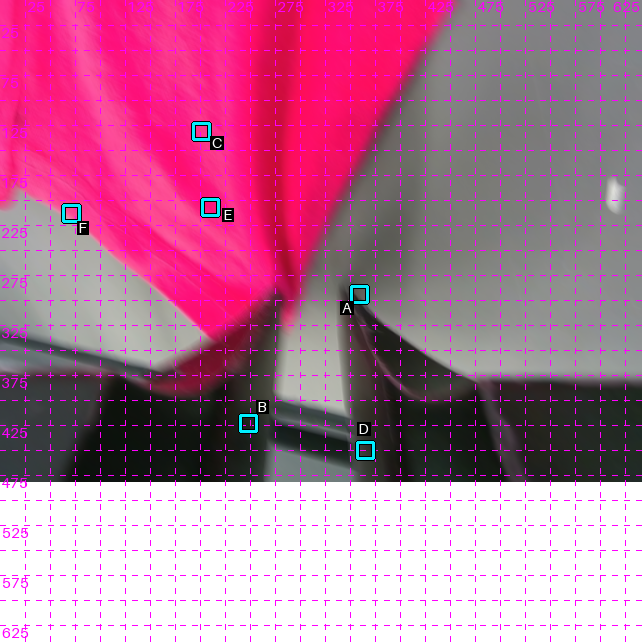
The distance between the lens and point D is 3.0 in.
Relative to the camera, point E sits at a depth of 5.4 in.
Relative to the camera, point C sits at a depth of 5.0 in.
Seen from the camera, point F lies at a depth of 6.7 in.
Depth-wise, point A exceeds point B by 2.9 in.
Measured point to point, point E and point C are 1.0 in apart.
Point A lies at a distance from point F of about 5.1 in.
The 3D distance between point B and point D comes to 0.9 in.
